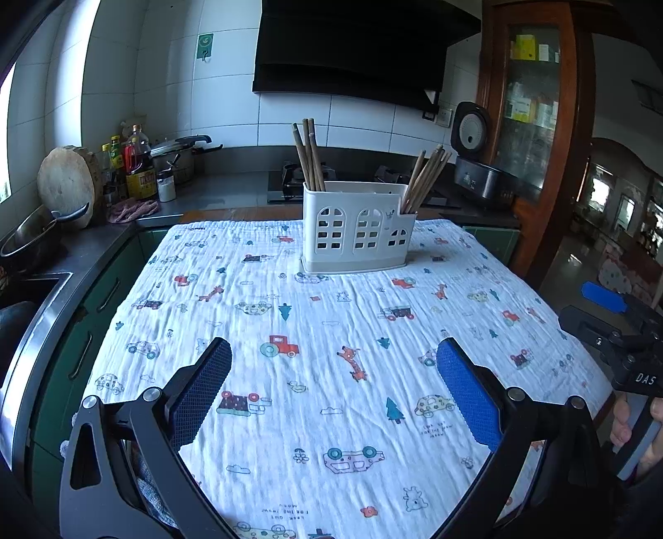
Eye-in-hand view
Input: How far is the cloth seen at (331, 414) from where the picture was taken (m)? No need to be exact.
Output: About 0.23 m.
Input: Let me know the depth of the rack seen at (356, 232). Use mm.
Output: About 404 mm.
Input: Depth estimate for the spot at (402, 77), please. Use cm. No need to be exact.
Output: About 91 cm.
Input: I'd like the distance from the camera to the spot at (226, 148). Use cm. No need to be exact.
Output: About 101 cm.
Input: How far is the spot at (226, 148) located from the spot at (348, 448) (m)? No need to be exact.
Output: About 1.20 m.
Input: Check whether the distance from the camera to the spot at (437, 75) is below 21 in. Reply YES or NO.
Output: NO.
